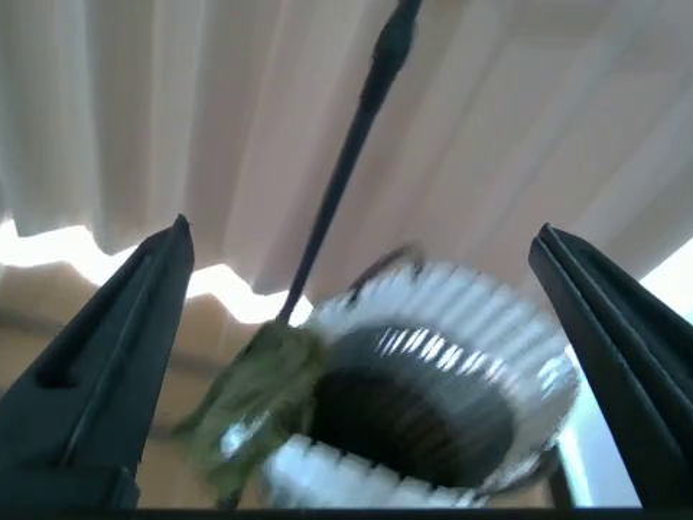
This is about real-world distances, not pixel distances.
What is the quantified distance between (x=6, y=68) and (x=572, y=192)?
40.01 inches

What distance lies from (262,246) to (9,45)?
57.5 cm

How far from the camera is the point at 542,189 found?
892 millimetres

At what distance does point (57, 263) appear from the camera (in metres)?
0.975

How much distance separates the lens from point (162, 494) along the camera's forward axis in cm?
77.7

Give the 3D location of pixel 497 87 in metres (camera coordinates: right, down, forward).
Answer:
(0.259, -0.295, 0.797)

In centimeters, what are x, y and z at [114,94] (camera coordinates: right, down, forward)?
(-39.8, -28.5, 78.1)

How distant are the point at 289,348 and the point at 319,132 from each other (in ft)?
1.490

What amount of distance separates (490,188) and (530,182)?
0.074 m

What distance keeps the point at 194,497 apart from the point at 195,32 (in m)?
0.772

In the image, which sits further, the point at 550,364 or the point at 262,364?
the point at 550,364

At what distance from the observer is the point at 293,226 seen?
39.60 inches

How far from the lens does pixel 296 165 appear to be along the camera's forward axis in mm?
899

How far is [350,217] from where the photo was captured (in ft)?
3.260

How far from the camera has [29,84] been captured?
760 millimetres

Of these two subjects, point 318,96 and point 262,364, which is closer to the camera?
point 262,364

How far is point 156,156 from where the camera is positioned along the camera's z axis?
34.37 inches

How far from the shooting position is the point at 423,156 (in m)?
0.892

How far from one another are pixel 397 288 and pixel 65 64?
2.156ft

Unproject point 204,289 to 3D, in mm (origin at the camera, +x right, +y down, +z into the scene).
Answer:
(-326, 68, 1059)

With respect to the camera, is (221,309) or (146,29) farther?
(221,309)

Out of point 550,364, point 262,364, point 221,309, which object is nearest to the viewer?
point 262,364

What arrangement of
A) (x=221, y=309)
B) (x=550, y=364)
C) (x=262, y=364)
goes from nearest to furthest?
(x=262, y=364) < (x=550, y=364) < (x=221, y=309)
